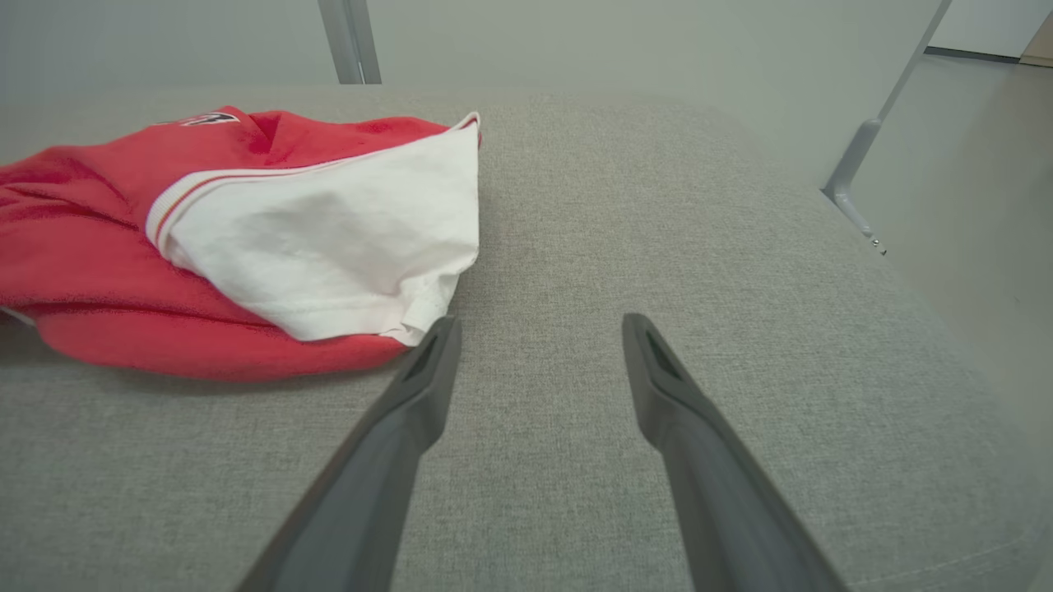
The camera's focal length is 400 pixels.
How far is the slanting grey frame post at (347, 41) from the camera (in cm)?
67.9
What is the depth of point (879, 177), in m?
1.181
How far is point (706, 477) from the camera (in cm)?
6.4
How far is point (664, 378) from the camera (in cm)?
8.1
